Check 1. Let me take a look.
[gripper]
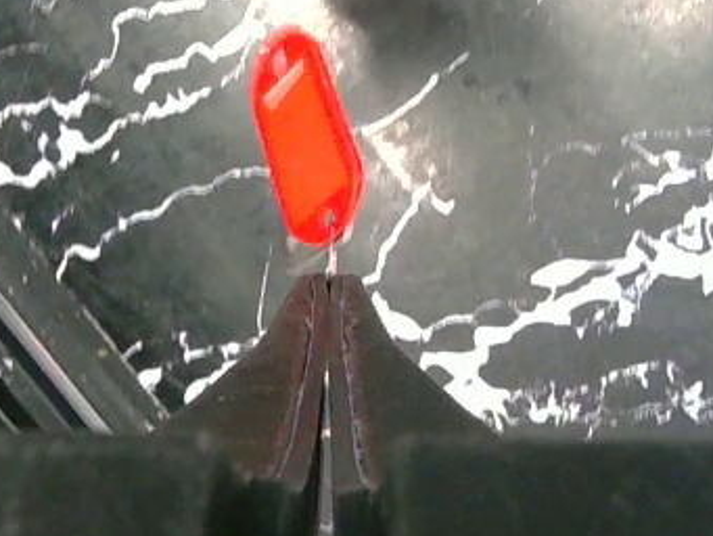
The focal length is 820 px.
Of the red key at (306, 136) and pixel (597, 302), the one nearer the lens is the red key at (306, 136).
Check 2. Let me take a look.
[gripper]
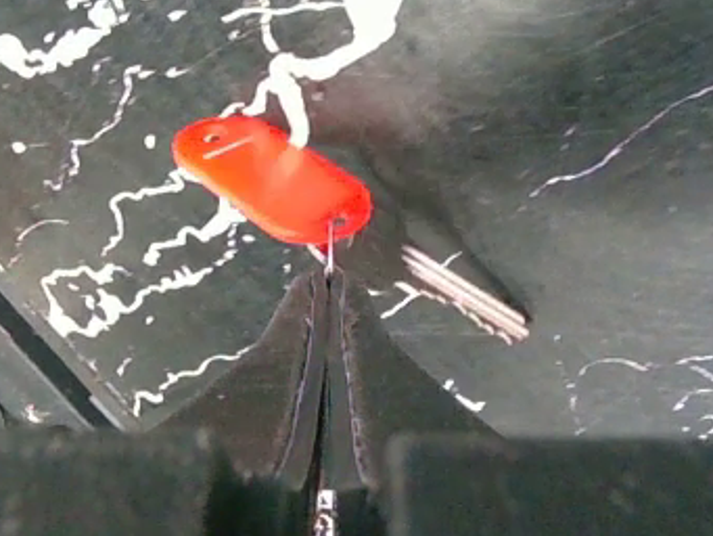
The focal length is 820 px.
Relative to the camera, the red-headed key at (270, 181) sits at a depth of 6.2 inches.
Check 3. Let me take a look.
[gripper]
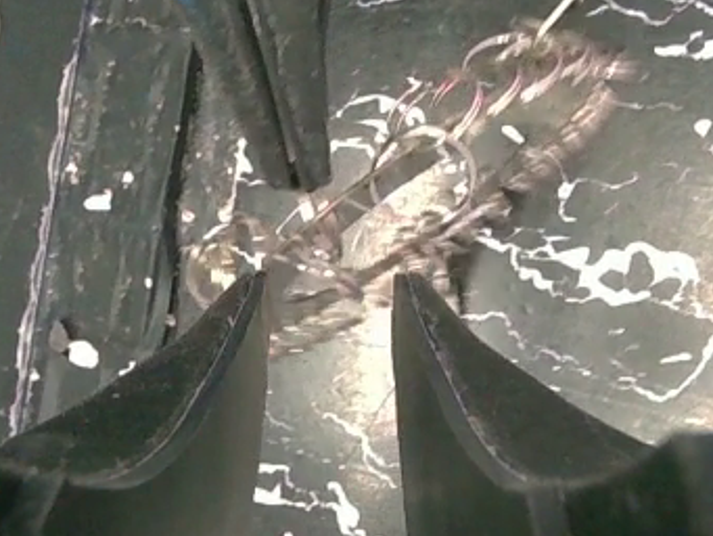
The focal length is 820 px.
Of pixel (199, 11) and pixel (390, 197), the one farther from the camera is pixel (390, 197).
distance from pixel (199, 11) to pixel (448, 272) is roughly 9.4 inches
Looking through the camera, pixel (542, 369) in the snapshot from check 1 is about 10.2 inches away.
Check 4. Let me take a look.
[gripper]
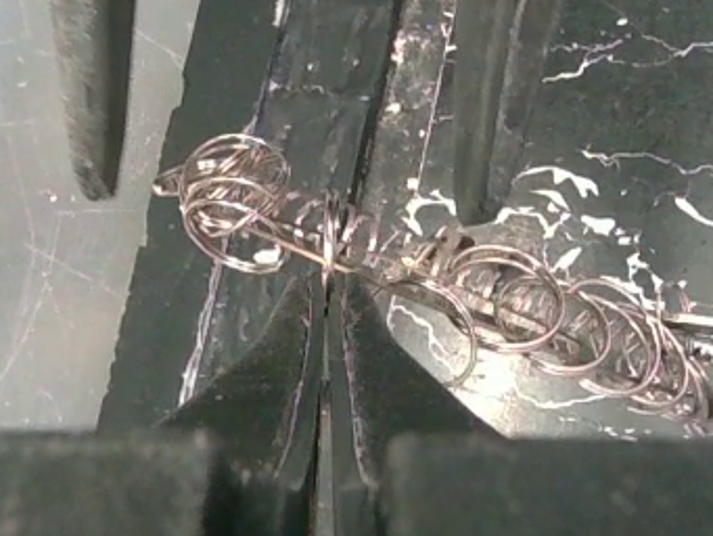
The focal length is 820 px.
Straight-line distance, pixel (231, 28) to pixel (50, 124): 5.4 inches.
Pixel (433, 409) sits 3.4 inches from the camera.
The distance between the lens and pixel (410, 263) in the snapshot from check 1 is 9.7 inches.
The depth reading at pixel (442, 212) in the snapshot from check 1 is 9.3 inches.
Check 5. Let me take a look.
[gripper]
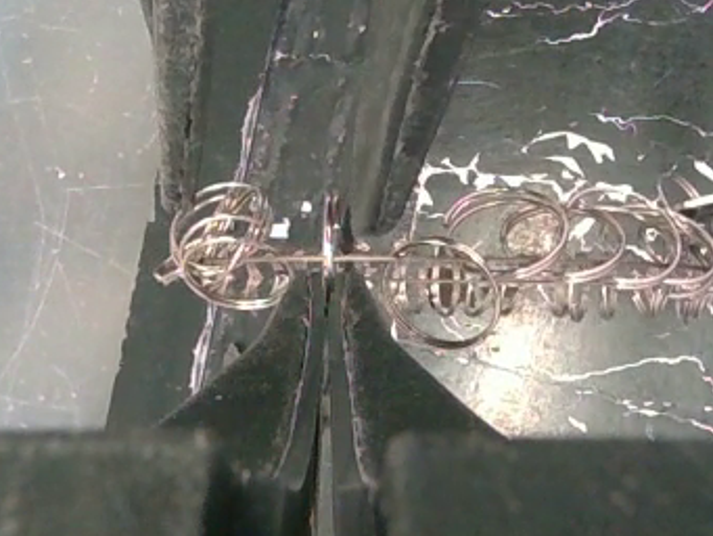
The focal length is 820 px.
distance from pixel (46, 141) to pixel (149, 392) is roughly 6.7 inches
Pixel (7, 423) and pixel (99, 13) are 9.9 inches apart.
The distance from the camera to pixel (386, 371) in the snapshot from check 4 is 3.8 inches.
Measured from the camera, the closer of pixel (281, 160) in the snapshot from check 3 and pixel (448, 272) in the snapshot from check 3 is pixel (281, 160) in the snapshot from check 3.
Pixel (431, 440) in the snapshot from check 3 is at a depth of 3.8 inches.
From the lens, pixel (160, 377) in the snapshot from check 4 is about 17.8 inches away.
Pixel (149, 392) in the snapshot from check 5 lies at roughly 17.7 inches from the camera.
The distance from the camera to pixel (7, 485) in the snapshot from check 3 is 1.6 inches.
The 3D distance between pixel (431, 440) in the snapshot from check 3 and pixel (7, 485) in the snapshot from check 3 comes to 2.5 inches.
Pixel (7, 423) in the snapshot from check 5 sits 19.5 inches from the camera.
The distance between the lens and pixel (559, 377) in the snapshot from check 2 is 7.2 inches.
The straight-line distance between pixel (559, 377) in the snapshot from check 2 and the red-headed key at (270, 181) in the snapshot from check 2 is 3.0 inches.
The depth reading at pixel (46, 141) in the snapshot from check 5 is 19.4 inches.
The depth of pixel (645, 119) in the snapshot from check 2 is 5.5 inches.
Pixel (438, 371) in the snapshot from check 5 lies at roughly 15.1 inches from the camera.
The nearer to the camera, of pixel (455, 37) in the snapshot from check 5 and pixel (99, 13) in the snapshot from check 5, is pixel (455, 37) in the snapshot from check 5.
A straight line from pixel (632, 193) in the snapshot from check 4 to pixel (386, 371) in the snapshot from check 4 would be 11.5 inches long.
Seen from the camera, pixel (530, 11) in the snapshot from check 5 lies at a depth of 14.5 inches.
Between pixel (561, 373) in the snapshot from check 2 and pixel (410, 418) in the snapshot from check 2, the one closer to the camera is pixel (410, 418) in the snapshot from check 2.
